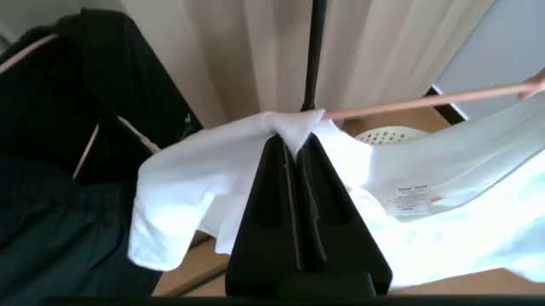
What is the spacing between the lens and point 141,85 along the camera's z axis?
0.401 metres

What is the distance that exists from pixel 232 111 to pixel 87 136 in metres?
0.546

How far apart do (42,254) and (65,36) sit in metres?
0.235

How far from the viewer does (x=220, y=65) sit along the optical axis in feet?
2.335

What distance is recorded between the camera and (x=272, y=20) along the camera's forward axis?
0.651m

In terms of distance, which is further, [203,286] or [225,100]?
[203,286]

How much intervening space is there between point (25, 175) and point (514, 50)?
1.415 m

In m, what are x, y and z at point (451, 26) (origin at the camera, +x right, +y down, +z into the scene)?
(0.653, -0.450, 0.977)

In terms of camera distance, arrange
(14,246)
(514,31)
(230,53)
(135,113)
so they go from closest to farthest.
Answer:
(14,246), (135,113), (230,53), (514,31)

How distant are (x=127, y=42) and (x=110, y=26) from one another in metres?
0.025

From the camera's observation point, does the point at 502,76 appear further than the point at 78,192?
Yes

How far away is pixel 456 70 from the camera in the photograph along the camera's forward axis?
123.6cm

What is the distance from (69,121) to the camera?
0.348 metres

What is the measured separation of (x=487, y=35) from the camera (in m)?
1.056

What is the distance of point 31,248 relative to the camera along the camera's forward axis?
0.278 meters

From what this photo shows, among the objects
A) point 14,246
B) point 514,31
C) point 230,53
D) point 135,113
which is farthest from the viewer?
point 514,31

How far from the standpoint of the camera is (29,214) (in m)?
0.282

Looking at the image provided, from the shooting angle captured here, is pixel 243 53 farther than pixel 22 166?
Yes

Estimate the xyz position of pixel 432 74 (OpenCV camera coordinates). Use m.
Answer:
(0.743, -0.356, 1.247)

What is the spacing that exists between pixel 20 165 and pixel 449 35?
1.271 metres

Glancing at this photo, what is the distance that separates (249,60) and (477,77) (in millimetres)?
1042

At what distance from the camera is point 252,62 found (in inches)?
29.13

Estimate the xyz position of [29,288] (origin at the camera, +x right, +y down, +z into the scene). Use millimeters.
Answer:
(-241, 138, 274)
